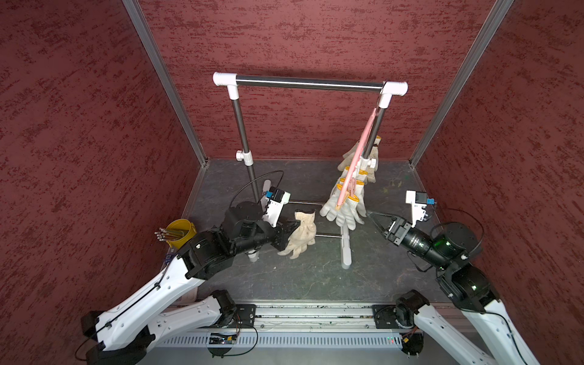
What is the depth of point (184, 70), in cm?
88.9
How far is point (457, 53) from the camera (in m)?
0.840
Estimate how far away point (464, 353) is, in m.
0.526
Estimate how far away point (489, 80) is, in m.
0.778
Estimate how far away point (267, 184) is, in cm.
107.5
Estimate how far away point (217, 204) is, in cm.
105.3
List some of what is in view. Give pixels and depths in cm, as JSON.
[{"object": "pencils in cup", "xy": [162, 234], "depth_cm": 75.4}, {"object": "aluminium front rail", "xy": [302, 317], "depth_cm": 76.6}]
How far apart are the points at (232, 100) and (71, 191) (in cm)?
45.4
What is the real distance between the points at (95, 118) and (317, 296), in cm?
88.4
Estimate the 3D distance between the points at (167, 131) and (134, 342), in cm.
76.4
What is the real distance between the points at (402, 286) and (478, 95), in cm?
77.7
